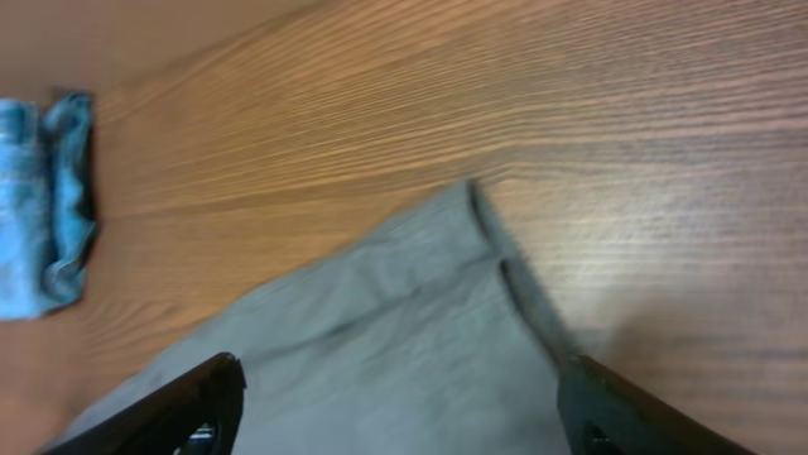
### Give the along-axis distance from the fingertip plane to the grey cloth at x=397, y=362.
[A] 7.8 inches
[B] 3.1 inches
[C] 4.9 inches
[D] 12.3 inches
C

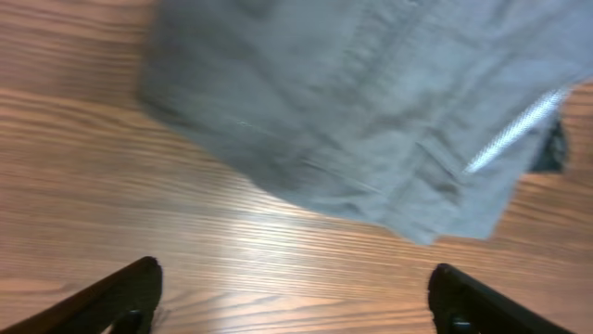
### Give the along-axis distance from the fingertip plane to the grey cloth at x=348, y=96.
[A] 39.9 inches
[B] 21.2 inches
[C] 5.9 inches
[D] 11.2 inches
C

